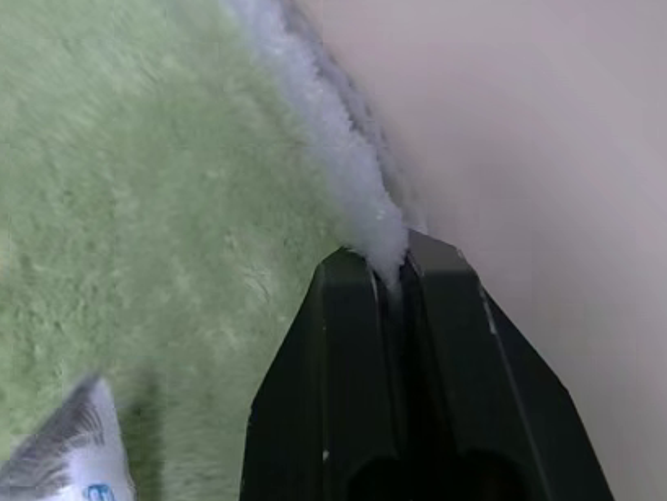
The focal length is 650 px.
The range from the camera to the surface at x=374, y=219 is 89 mm.
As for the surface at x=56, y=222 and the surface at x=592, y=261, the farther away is the surface at x=592, y=261.
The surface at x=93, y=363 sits 131 mm from the camera.
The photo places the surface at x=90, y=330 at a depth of 132 mm.
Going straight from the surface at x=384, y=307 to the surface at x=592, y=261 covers 123 mm.
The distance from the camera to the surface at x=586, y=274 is 179 mm.
